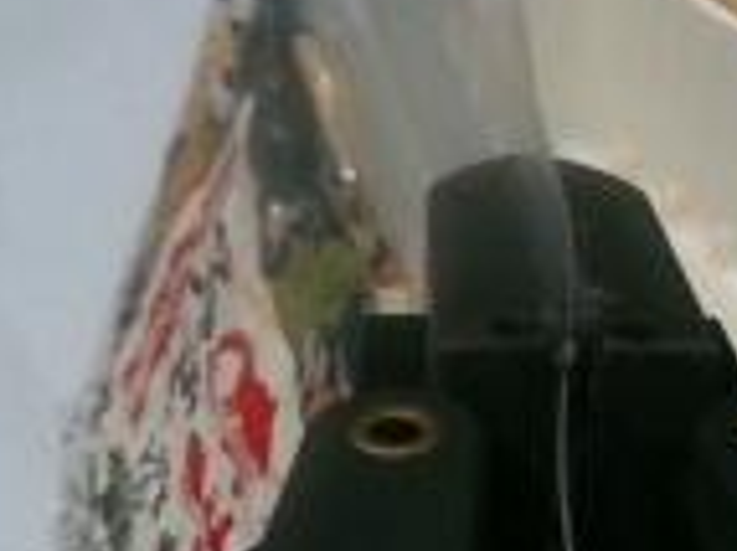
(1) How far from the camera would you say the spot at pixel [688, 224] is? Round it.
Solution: approx. 38 cm
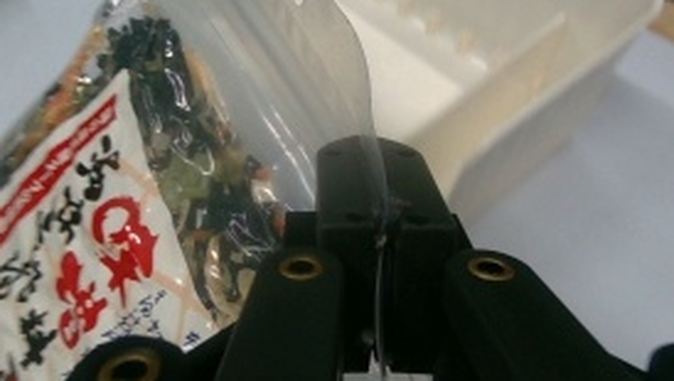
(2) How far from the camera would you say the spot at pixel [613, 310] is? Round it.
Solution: approx. 24 cm
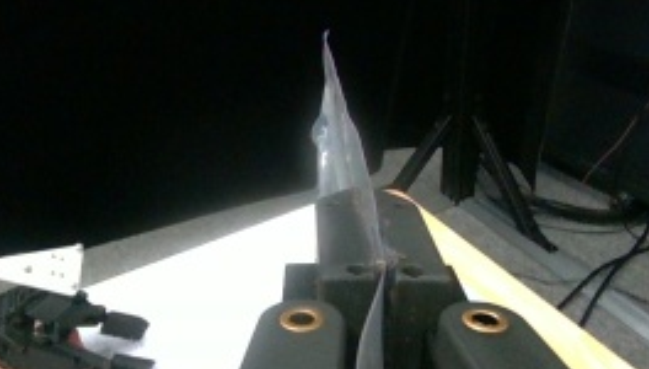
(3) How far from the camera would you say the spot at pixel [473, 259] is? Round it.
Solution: approx. 60 cm
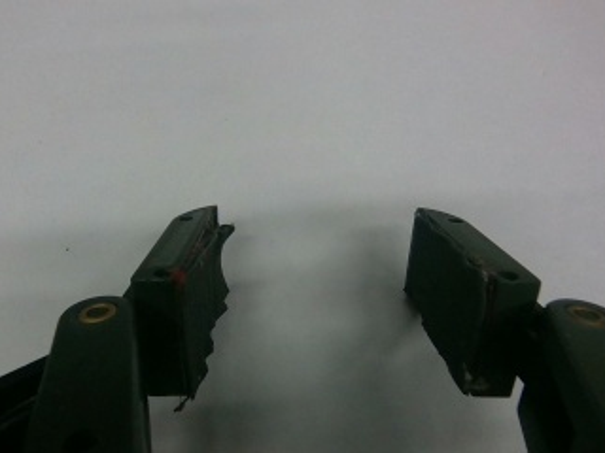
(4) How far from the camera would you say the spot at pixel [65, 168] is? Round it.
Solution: approx. 13 cm
